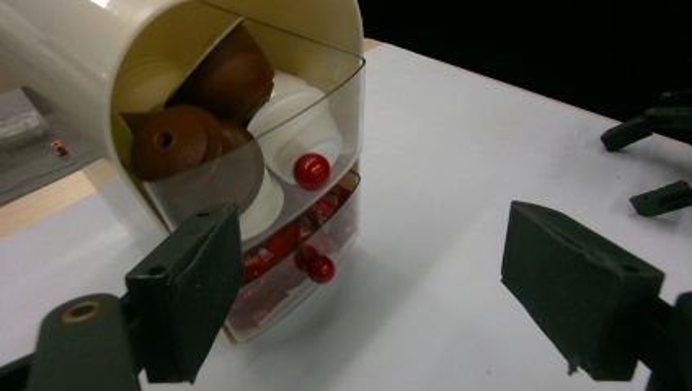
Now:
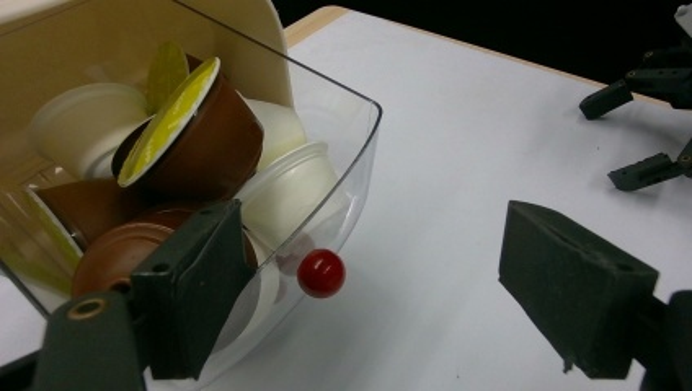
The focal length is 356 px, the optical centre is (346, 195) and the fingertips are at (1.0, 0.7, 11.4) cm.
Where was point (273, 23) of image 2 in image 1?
[357, 32]
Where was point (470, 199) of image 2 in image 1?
[495, 213]
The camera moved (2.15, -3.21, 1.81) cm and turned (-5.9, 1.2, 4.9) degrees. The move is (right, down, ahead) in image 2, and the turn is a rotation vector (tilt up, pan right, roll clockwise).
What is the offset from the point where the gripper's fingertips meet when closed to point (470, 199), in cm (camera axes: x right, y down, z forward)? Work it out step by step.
Same point in image 1: (495, 213)
Lens distortion: small
With the camera's turn undone = (495, 213) rotated by (5.9, -1.2, -4.9) degrees = (486, 164)
Parallax in y = 164 − 199 = -35 px
Pixels from centre = 164 − 195 = -31 px
Depth = (focal length × move down − pixels from centre × move ahead) / parallax = (356 × (-3.21) − (-31) × 1.81) / (-35) = (-1142.76 − (-56.11)) / (-35) = -1086.65 / (-35) = 31.0 cm
Right of the camera = (x − centre x) × depth / focal length = (470 − 346) × 31.0 / 356 = 10.8 cm
Down from the camera = (y − centre y) × depth / focal length = (199 − 195) × 31.0 / 356 = 0.3 cm
From the fingertips = (right, down, depth) − fingertips = (10.8, 0.3, 31.0) − (1.0, 0.7, 11.4) = (9.8, -0.4, 19.6) cm
Between the fingers? no
